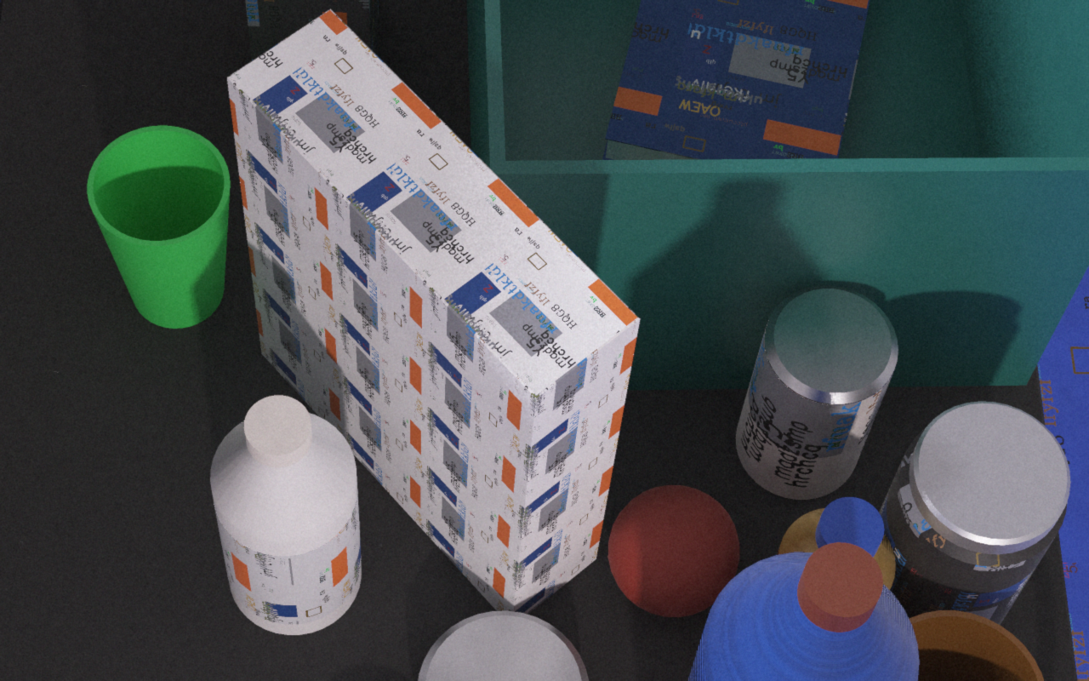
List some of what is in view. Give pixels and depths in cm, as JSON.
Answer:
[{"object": "box", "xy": [430, 314], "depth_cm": 97.9}, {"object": "can", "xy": [815, 392], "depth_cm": 110.5}]

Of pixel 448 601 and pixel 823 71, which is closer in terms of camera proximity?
pixel 448 601

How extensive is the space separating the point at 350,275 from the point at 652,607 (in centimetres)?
24.1

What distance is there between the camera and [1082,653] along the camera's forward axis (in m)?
2.031

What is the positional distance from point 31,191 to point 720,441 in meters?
0.408

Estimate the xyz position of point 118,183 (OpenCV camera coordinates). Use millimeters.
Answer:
(-222, -82, 1188)

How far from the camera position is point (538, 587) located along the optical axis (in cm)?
115.0

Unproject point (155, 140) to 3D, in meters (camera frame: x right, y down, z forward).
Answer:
(-0.201, -0.103, 1.179)

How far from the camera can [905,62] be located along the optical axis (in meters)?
1.344

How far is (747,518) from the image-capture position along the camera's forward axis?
3.950ft

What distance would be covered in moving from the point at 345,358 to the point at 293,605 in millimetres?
125

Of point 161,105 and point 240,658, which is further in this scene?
point 161,105

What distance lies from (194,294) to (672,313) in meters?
0.254

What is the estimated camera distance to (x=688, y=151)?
127.8 cm

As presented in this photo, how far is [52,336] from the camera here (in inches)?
48.57

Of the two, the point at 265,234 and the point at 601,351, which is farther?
the point at 265,234

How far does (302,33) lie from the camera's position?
101.6 centimetres

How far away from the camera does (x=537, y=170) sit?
1.039 meters
